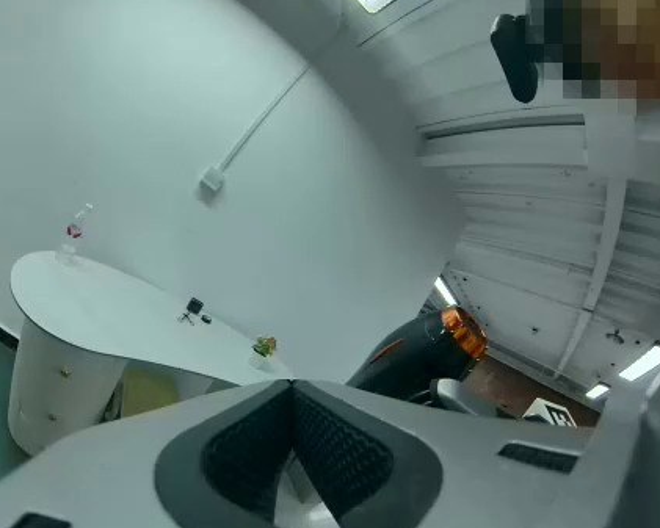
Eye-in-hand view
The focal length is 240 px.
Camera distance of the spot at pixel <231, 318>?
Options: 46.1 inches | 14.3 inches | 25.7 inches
46.1 inches
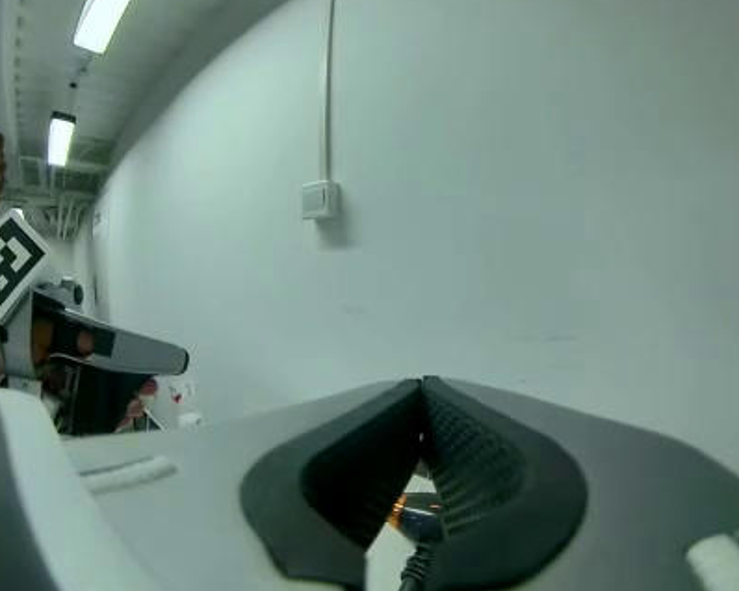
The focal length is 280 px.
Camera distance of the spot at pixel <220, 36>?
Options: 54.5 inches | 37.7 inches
37.7 inches
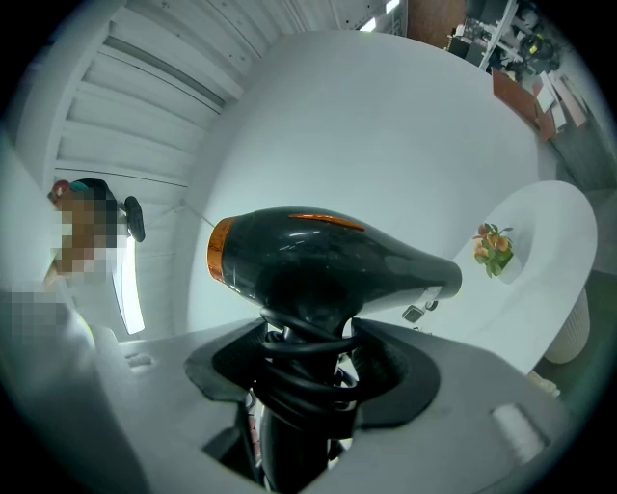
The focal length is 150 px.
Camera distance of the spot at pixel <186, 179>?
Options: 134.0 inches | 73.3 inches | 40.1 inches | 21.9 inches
40.1 inches
